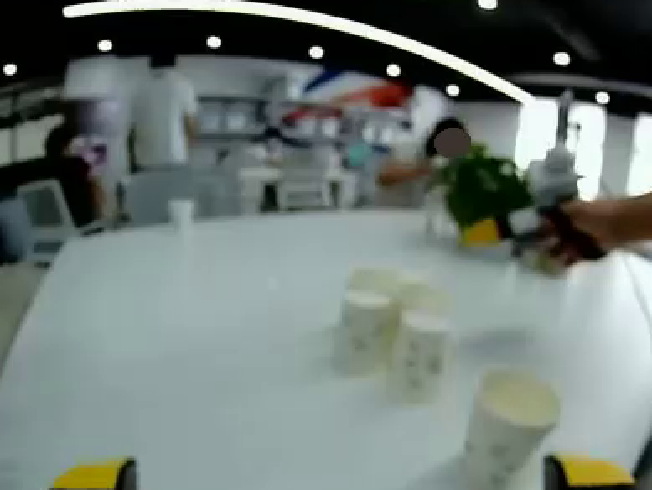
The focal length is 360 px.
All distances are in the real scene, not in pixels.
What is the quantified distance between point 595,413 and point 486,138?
632.9 centimetres

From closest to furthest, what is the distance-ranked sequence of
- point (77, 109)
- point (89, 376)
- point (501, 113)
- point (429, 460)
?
1. point (429, 460)
2. point (89, 376)
3. point (77, 109)
4. point (501, 113)

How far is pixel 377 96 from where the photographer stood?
591.5 cm

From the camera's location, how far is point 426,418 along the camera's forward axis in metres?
0.311

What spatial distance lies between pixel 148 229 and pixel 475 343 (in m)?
1.002

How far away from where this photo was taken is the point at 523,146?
5.114 metres

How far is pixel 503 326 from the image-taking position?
0.523m

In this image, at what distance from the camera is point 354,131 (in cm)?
548.5

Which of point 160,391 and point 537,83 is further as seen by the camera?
point 537,83

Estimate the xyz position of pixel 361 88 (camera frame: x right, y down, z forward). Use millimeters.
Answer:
(586, -2737, 5762)

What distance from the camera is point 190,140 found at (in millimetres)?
2390

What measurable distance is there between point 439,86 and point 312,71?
261.5 cm

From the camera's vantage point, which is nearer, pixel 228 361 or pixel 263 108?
pixel 228 361

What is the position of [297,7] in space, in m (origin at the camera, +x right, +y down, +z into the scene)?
(-0.361, -3.065, 3.826)

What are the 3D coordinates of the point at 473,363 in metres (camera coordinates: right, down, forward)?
(0.192, 0.147, 0.415)

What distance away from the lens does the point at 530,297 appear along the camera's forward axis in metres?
0.664

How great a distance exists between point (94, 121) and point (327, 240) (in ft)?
9.625

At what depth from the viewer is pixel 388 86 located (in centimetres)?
595.9

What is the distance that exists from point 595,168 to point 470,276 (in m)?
5.075

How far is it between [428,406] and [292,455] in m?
0.153

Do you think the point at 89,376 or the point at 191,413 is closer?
the point at 191,413

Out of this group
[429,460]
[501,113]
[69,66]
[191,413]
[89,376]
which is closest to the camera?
[429,460]

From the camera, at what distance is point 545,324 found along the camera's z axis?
540mm
